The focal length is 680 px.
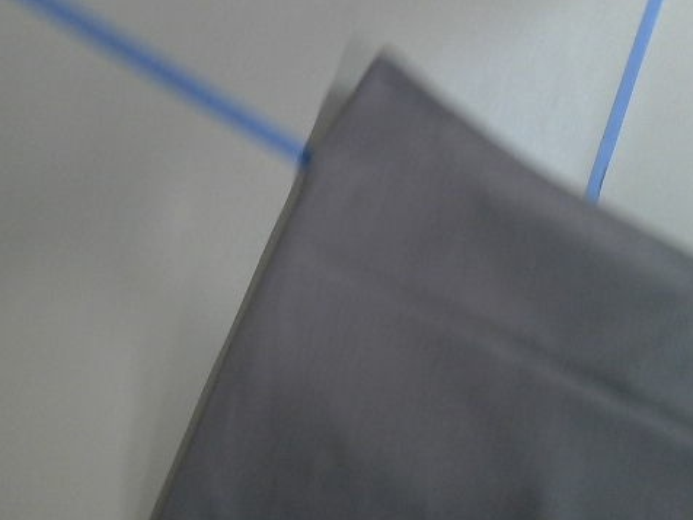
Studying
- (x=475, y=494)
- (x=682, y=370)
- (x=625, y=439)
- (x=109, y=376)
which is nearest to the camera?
(x=109, y=376)

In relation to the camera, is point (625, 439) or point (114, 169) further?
point (625, 439)

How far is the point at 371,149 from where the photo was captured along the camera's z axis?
1.193 feet

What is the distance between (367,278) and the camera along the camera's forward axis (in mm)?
351

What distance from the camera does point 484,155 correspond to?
39.1 centimetres

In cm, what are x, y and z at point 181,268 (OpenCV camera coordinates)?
(-7.8, 0.4, 31.9)

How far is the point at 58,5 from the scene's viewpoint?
0.323m

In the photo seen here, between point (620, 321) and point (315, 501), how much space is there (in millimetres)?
211

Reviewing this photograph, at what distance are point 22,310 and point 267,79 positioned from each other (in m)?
0.164

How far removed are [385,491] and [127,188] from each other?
0.192 metres

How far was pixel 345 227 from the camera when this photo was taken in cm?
35.1

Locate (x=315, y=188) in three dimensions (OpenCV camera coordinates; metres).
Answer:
(-0.016, -0.036, 0.348)

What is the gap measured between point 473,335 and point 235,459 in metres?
0.143

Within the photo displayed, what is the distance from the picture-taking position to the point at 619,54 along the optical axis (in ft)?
1.450

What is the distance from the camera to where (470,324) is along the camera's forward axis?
0.368 metres

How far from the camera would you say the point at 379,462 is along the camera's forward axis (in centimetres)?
33.1

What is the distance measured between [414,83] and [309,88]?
0.063 metres

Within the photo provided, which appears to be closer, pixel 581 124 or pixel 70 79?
pixel 70 79

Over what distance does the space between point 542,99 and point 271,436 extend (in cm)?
25.5

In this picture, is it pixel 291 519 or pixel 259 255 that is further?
pixel 259 255

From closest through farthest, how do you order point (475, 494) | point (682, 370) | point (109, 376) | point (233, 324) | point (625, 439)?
point (109, 376) < point (233, 324) < point (475, 494) < point (625, 439) < point (682, 370)

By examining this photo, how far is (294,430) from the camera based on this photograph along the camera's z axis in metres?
0.320

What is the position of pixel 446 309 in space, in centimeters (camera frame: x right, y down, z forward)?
(5.3, 2.7, 36.4)
